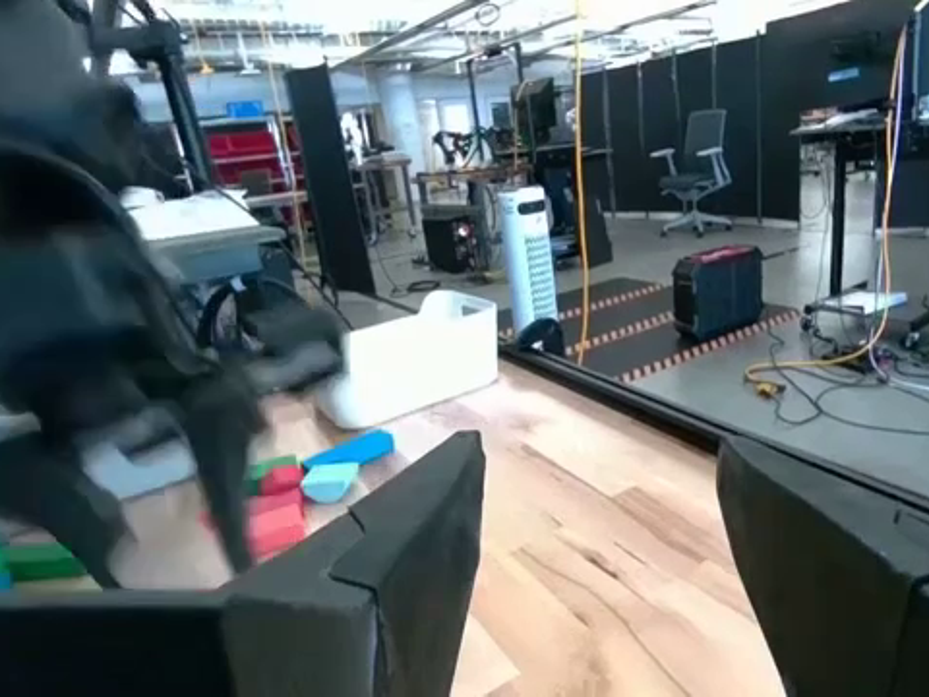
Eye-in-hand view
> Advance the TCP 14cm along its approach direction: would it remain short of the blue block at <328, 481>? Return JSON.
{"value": true}
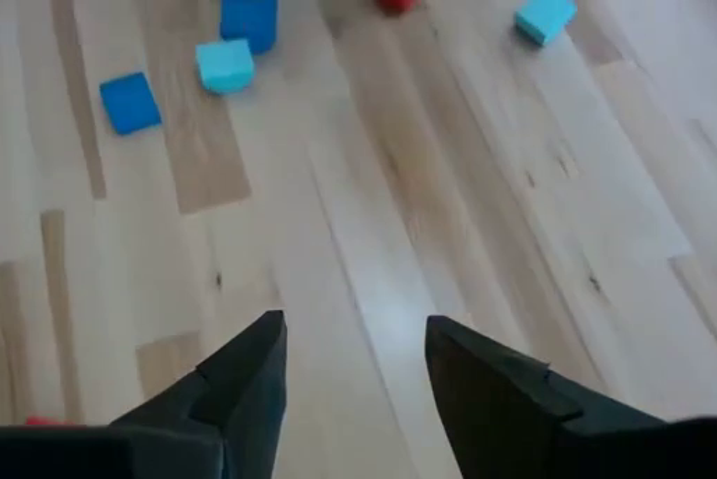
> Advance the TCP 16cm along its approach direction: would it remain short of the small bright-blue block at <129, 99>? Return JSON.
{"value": true}
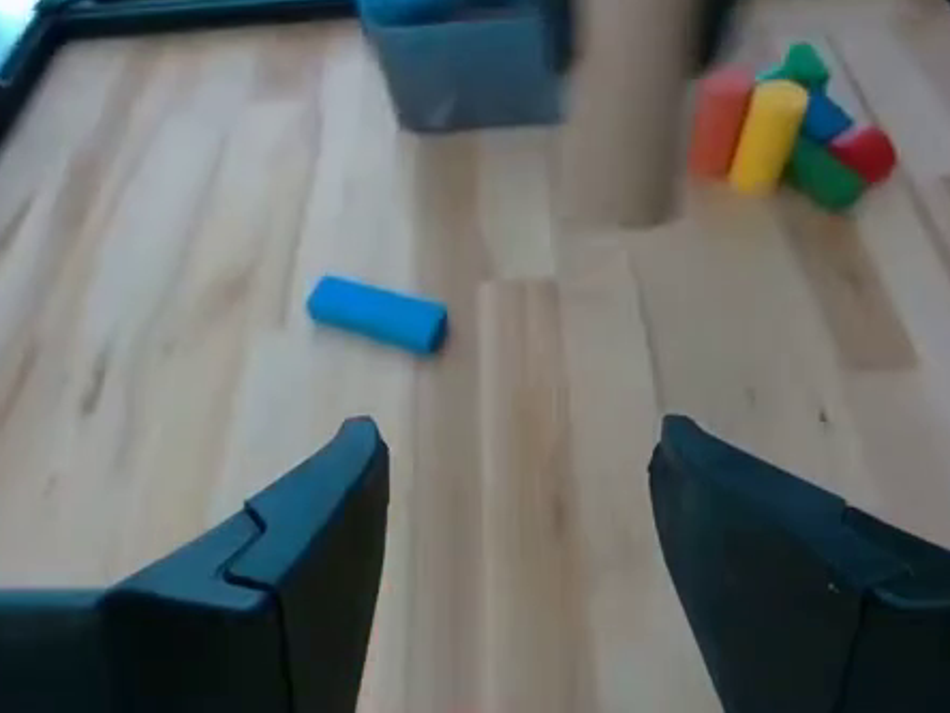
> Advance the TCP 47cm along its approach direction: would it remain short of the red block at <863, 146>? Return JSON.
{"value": false}
